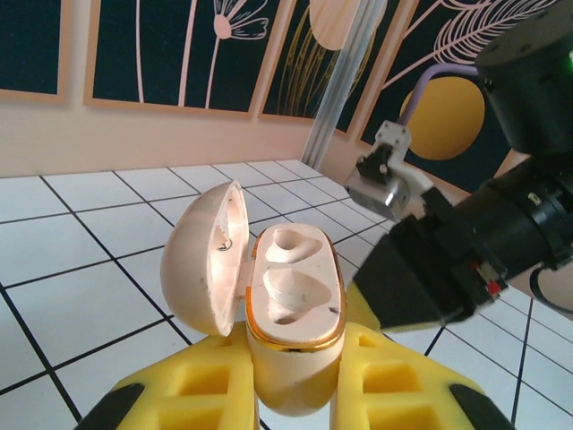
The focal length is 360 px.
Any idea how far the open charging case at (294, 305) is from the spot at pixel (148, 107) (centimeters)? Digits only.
54.1

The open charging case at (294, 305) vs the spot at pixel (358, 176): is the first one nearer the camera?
Yes.

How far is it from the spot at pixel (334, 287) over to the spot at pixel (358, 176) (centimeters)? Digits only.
18.9

